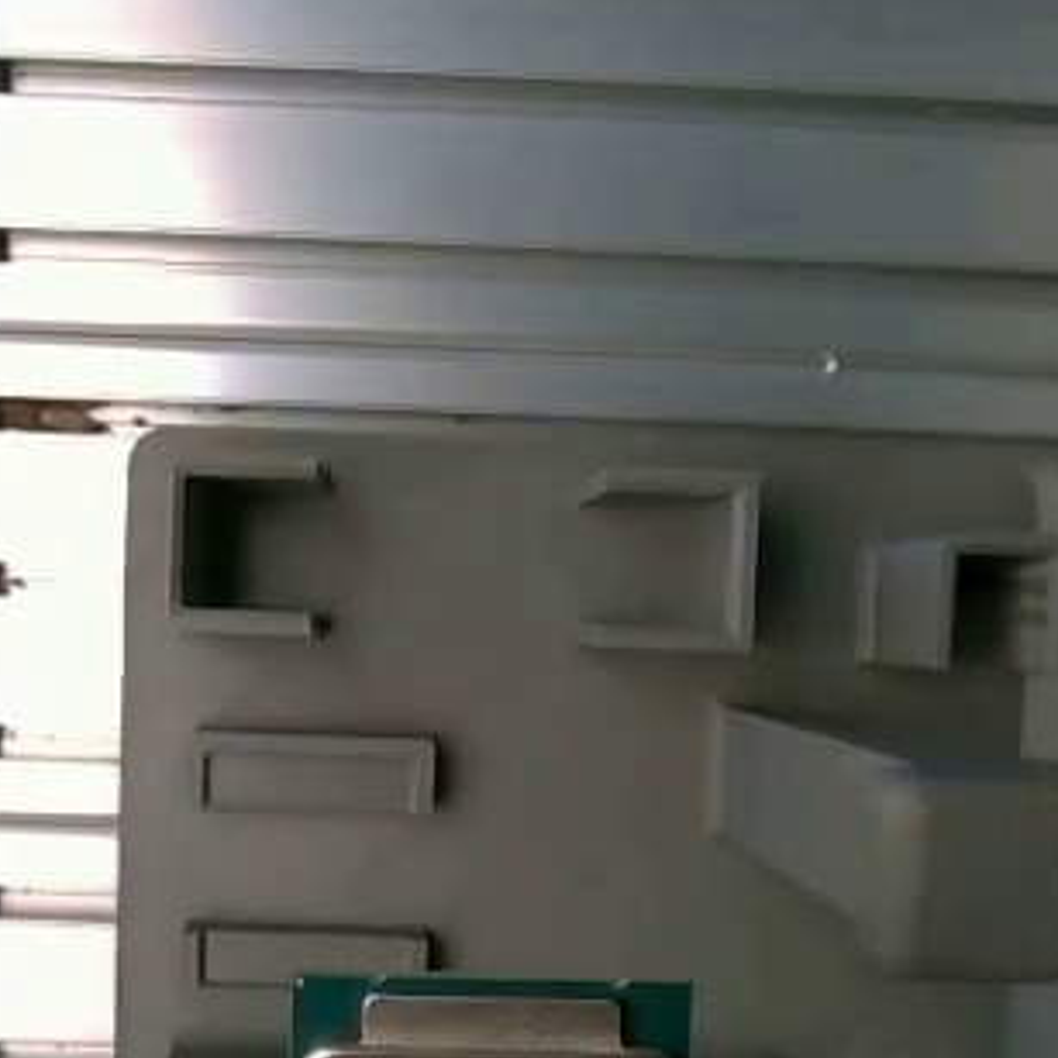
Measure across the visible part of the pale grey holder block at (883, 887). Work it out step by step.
Actual span ≈ 2.9 cm
Opposite edges: (869, 956), (909, 760)
Span in pixels = √((909 − 869)² + (956 − 760)²) = 200 px
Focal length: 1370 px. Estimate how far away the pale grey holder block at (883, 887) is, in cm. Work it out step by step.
Depth = focal length × actual span / span in pixels = 1370 × 2.9 / 200 = 19.9 cm
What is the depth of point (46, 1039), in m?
0.343
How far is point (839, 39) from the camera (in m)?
0.324
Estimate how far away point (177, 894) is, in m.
0.332
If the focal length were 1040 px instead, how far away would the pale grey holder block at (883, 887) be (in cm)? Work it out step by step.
Depth = focal length × actual span / span in pixels = 1040 × 2.9 / 200 = 15.1 cm
